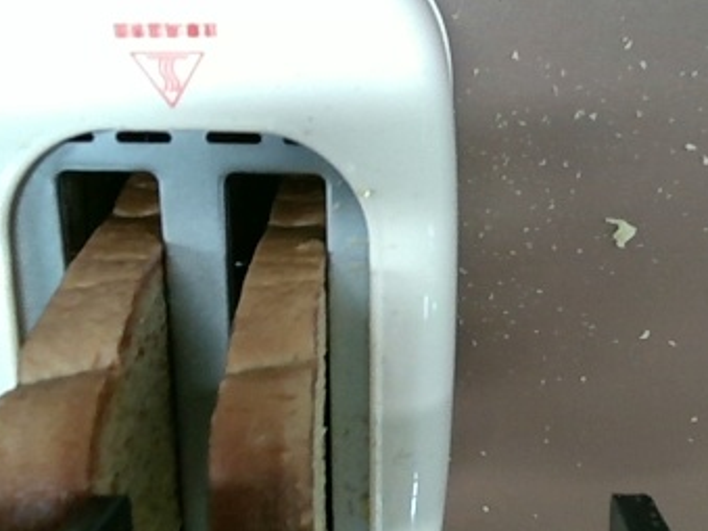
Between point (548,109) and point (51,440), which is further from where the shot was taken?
Probably point (548,109).
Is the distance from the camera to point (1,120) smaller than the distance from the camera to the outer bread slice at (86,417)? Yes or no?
no
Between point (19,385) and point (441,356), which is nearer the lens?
That's point (19,385).
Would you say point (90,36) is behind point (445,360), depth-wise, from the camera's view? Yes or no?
no
